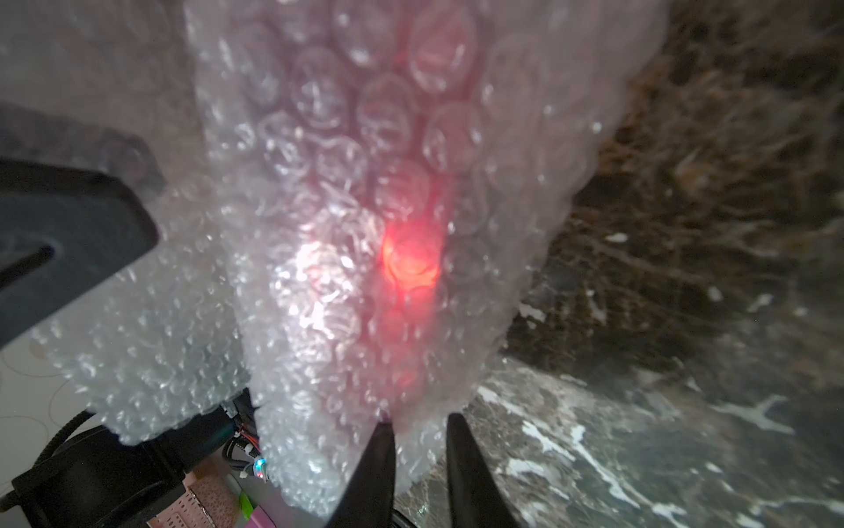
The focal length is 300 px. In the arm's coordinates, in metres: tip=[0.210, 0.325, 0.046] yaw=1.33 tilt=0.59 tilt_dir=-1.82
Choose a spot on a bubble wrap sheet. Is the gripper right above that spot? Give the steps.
Bubble wrap sheet: pixel (95, 61)
Where the gripper would land: (422, 431)
Gap right in the image ≈ -0.071 m
Gap up in the image ≈ 0.096 m
Image right, in the arm's axes = (cos(yaw), sin(yaw)) = (cos(1.33), sin(1.33)) = (0.238, 0.971)
Image up, in the arm's axes = (-sin(yaw), cos(yaw)) = (-0.971, 0.238)
Move = gap right × image right + gap up × image up = -0.071 × (0.238, 0.971) + 0.096 × (-0.971, 0.238) = (-0.110, -0.046) m
Goal = tip + move = (0.210, 0.325) + (-0.110, -0.046) = (0.100, 0.279) m
Distance to move = √((-0.110)² + (-0.046)²) = 0.119 m
Lined up (within 0.02 m)? 0.119 ≥ 0.02, so no
